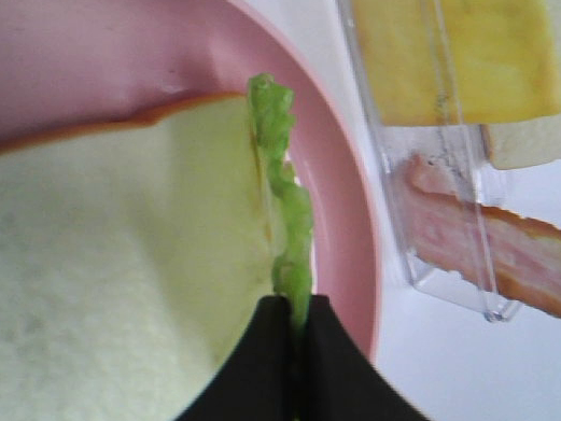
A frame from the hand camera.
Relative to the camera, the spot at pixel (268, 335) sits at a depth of 9.8 cm.
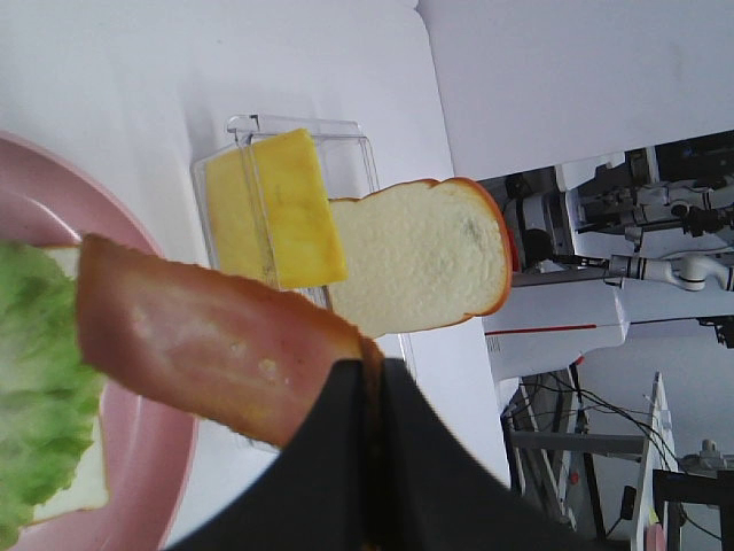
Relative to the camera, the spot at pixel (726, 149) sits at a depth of 251.5 cm.
